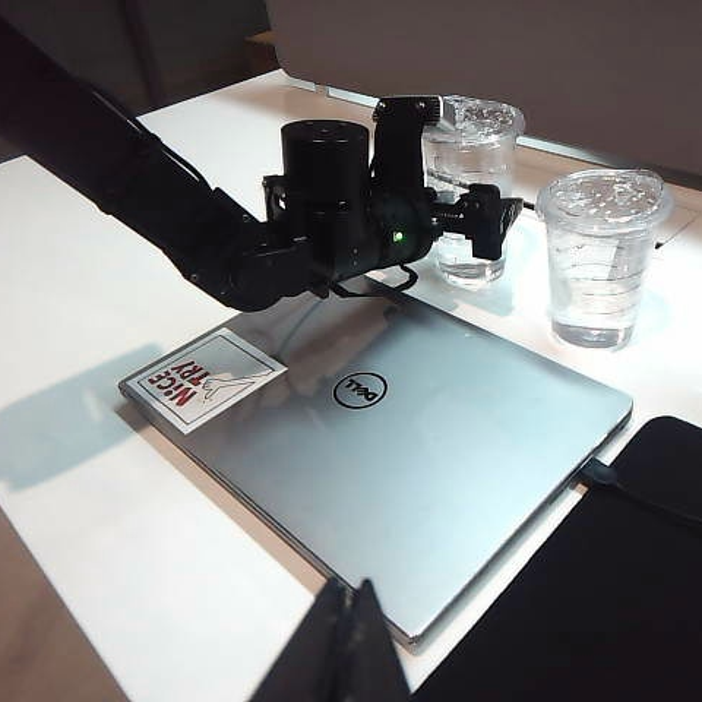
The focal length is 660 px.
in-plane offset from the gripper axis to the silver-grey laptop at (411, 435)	right by 0.1 centimeters, then down by 20.7 centimeters
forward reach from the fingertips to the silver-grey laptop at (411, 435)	29.5 centimeters
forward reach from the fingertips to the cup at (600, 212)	39.2 centimeters
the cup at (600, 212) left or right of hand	right
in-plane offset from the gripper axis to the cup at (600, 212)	right by 13.2 centimeters, then down by 8.2 centimeters
